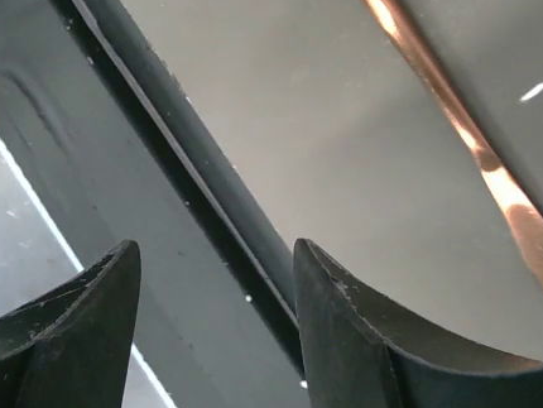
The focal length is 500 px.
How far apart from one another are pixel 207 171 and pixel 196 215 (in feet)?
0.083

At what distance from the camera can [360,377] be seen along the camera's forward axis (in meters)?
0.079

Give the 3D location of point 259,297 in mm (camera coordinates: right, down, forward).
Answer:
(-7, 48, 258)

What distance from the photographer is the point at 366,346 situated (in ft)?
0.253

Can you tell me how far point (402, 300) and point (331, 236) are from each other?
3.8cm

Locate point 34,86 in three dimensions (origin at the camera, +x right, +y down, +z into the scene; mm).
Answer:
(-141, -70, 279)

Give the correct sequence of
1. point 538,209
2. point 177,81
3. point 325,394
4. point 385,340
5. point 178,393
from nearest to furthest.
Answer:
point 385,340, point 325,394, point 538,209, point 177,81, point 178,393

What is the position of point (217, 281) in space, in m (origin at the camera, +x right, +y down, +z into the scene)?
(-0.029, 0.041, 0.263)

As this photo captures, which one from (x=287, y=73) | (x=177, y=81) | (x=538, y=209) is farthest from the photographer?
(x=177, y=81)

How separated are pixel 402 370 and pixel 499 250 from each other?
0.433 ft

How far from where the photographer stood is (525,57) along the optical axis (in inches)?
5.93

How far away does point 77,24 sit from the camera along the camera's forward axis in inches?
9.77

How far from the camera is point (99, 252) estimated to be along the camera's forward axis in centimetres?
30.7

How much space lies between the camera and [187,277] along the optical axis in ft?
0.895

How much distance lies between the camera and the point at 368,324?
3.44 inches

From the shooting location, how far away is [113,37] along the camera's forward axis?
0.242 metres

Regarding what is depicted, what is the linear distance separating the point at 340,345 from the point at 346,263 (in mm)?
125

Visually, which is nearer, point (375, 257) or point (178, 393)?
point (375, 257)

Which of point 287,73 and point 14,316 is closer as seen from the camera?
point 14,316

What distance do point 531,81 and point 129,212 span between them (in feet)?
0.677

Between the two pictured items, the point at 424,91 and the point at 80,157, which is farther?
the point at 80,157

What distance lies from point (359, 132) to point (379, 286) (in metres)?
0.067

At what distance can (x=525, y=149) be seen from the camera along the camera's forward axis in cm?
16.2
